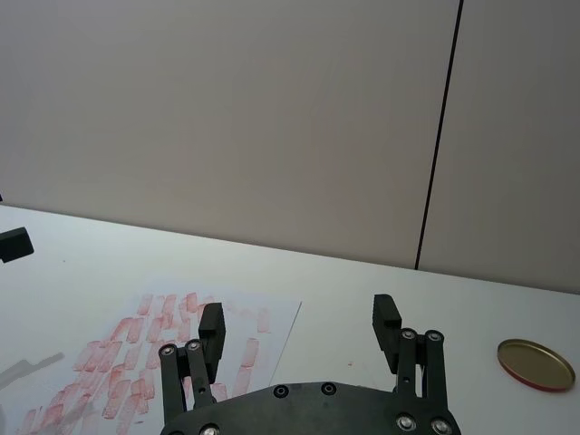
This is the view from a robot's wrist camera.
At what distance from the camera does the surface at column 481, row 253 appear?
50.3 centimetres

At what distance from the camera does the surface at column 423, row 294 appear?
47.4 centimetres

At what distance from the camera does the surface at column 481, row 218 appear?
48.5 centimetres

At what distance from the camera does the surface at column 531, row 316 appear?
43.5 centimetres

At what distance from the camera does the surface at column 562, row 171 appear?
43.5 centimetres

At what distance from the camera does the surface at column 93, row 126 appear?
60.3 centimetres

